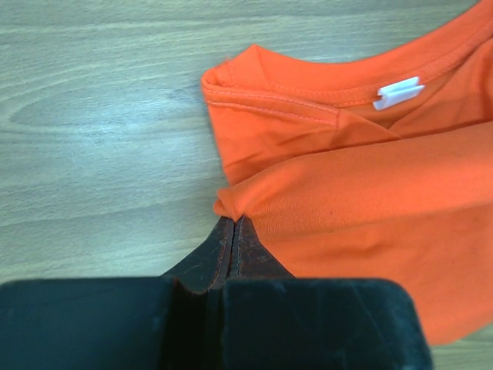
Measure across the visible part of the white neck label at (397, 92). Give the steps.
Real size: about 1.2 cm
Edges: (394, 83), (401, 101)
Apparent size = sqrt((401 - 394)^2 + (101 - 83)^2) = 19 px
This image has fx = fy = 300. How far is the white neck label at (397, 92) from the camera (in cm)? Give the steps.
Distance = focal length * real size / apparent size = 300 * 1.2 / 19 = 18.9 cm
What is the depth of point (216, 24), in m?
0.182
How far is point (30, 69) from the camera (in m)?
0.177
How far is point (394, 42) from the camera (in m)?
0.194
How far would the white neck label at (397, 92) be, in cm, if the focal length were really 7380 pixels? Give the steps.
Distance = focal length * real size / apparent size = 7380 * 1.2 / 19 = 466.1 cm
